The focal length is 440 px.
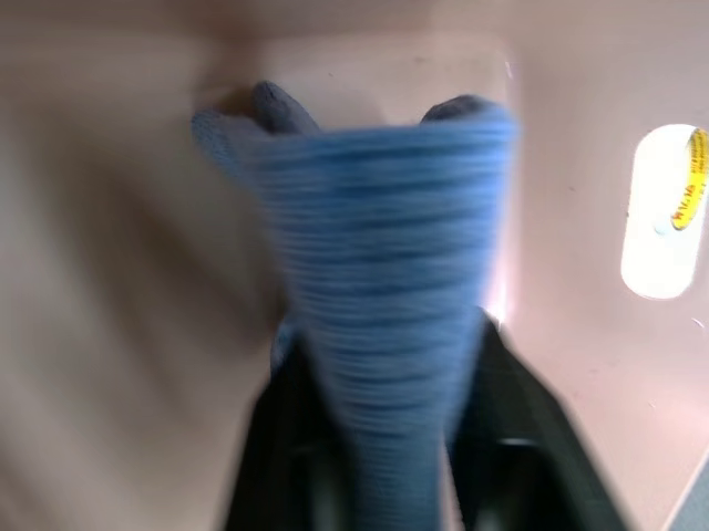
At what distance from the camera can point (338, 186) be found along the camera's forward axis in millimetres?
53

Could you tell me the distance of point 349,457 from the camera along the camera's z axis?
6.1 centimetres

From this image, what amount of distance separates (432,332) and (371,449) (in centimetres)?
1.9

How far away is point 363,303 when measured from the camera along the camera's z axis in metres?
0.054

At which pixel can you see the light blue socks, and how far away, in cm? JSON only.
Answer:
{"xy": [381, 253], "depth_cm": 5.3}

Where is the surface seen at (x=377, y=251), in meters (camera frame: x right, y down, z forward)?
(0.003, -0.002, 0.053)

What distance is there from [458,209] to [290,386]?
34mm

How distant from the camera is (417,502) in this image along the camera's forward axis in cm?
6.1

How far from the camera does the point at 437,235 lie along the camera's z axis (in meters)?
0.054

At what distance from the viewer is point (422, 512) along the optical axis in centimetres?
6.1

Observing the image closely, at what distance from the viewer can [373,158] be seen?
0.051 meters

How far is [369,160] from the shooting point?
0.169ft

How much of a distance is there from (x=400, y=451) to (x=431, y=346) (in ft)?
0.051

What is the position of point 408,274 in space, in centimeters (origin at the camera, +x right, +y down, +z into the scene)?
(0.7, 0.1, 5.3)
